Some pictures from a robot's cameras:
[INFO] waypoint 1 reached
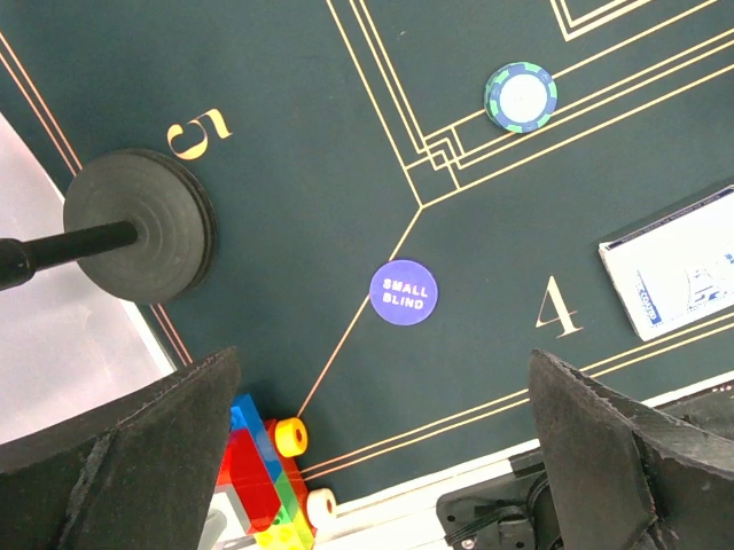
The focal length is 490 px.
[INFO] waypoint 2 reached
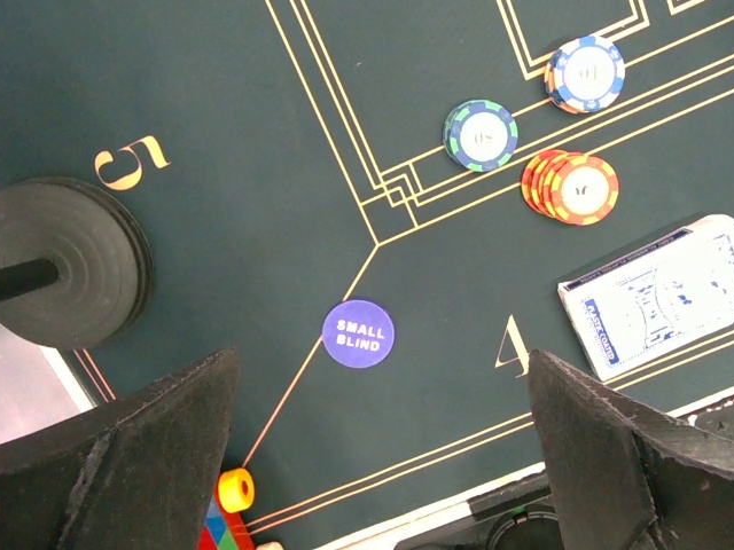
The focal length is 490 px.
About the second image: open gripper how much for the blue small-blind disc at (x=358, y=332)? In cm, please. 4.9 cm
